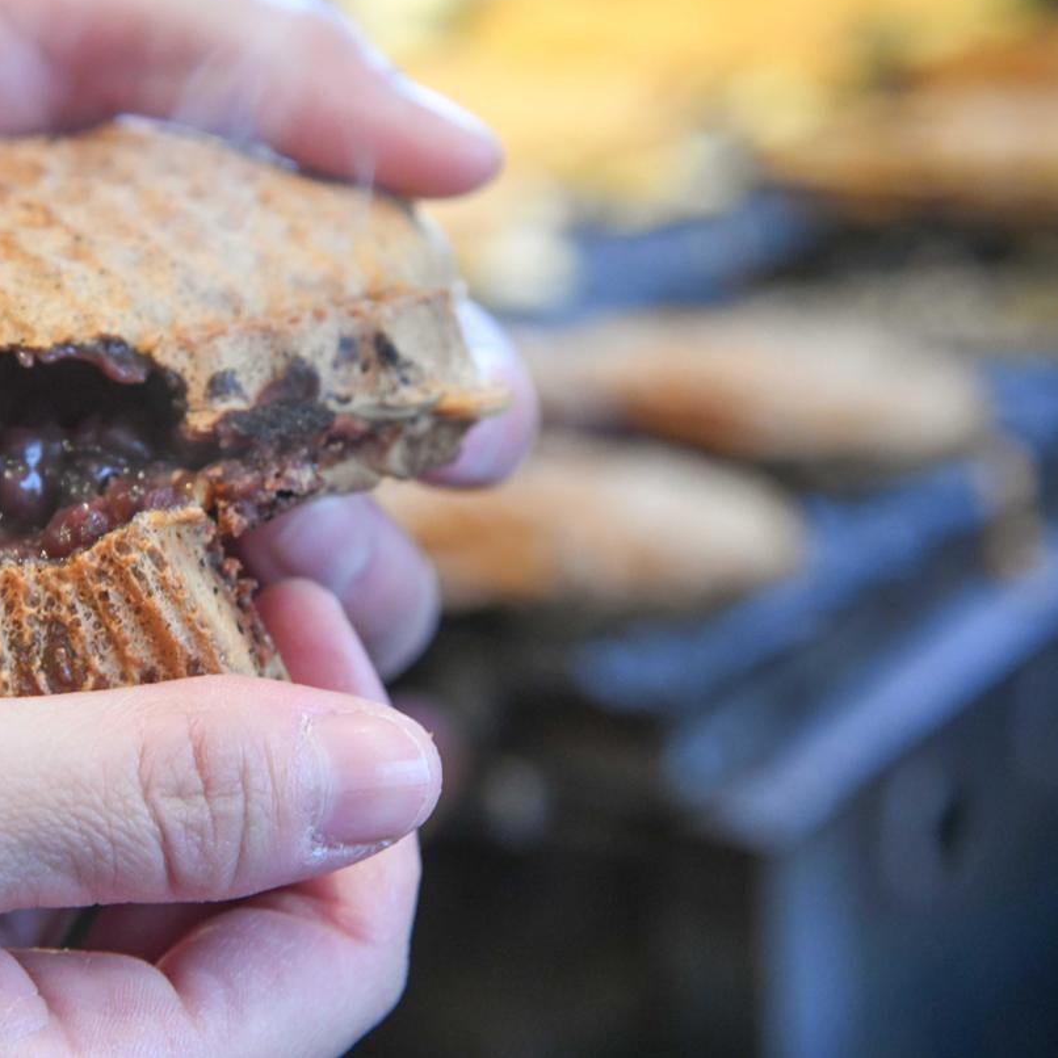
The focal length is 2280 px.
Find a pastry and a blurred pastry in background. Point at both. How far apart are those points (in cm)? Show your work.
Pastry: at (45, 410), depth ~ 25.7 cm
Blurred pastry in background: at (764, 389), depth ~ 54.4 cm
Offset in the image plane ~ 14.7 cm
Depth offset = 54.4 - 25.7 = 28.7 cm
Distance = sqrt(offset in the image plane**2 + depth offset**2) = sqrt(14.7**2 + 28.7**2) = 32.2 cm
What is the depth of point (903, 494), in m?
0.517
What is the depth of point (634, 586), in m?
0.446
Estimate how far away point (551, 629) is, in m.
0.441
